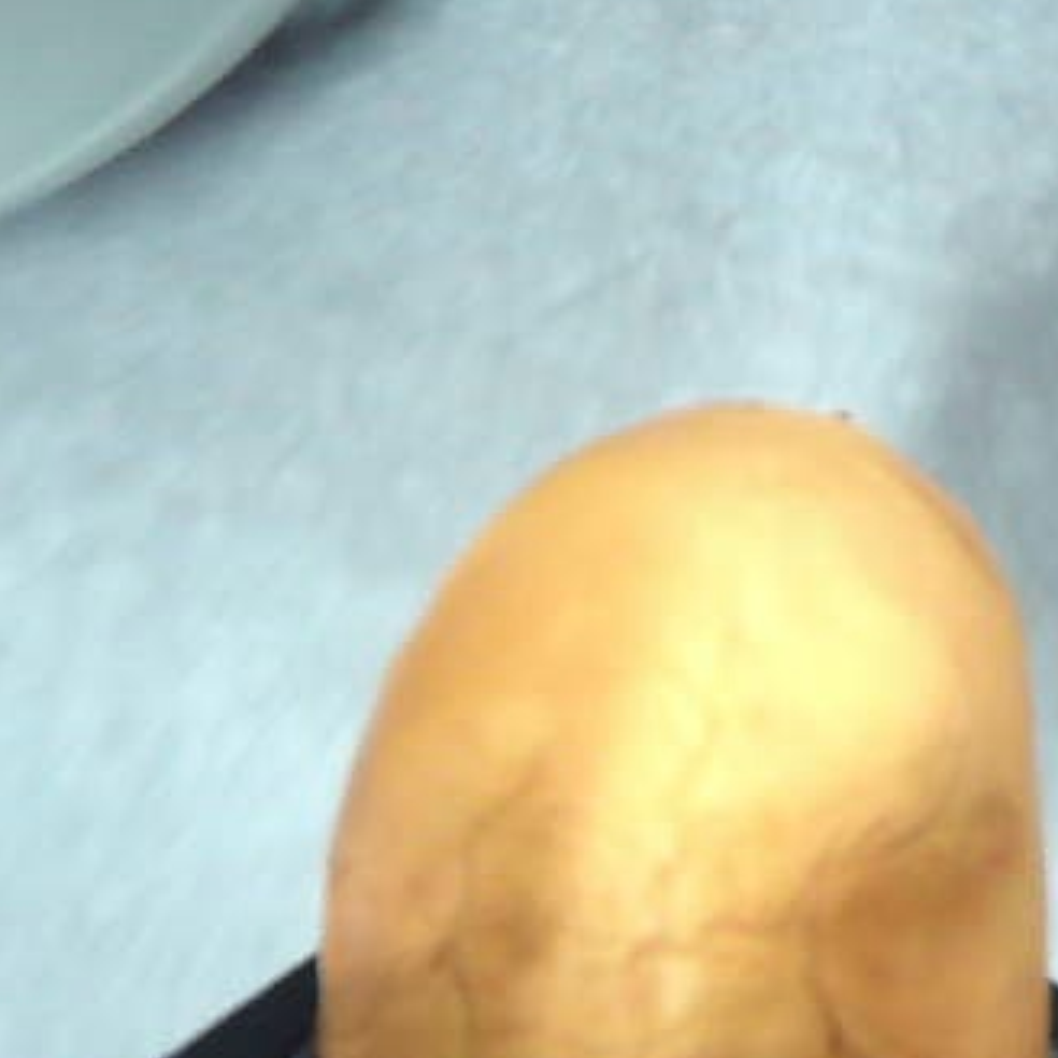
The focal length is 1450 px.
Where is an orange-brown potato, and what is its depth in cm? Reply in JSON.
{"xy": [685, 1017], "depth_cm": 8.1}
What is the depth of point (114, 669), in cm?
24.2
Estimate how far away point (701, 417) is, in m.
0.101
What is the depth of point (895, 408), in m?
0.214
